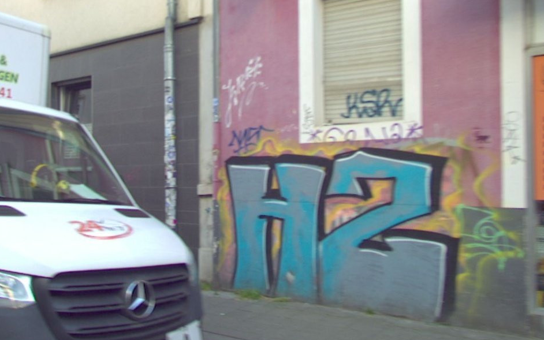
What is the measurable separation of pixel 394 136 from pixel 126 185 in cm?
272

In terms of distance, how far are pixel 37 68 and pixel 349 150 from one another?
10.6 ft

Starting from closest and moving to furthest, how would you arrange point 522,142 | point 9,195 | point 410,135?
point 9,195, point 522,142, point 410,135

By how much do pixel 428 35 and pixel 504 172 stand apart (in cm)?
138

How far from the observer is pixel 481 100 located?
5.47 metres

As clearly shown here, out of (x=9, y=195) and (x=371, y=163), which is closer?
(x=9, y=195)

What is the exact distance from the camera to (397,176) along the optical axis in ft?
19.1

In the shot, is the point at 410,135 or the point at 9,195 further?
the point at 410,135

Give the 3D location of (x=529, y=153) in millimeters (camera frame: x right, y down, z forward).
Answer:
(2113, -137, 5283)

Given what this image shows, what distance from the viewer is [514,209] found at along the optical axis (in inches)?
210

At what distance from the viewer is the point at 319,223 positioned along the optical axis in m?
6.29

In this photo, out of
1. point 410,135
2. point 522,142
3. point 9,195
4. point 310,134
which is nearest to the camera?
point 9,195

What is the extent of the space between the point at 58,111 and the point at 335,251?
125 inches

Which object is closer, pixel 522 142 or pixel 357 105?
pixel 522 142

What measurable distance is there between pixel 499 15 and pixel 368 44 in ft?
4.25

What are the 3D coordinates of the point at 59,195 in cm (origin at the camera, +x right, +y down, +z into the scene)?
(-140, 17, 363)

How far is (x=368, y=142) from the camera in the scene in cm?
600

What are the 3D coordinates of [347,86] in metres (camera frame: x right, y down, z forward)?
(0.78, -0.87, 6.40)

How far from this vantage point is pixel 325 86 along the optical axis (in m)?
6.48

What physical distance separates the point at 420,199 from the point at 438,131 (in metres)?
0.63

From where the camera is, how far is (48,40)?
541 cm

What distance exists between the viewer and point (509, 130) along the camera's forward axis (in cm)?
535

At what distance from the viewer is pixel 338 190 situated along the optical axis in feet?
20.2
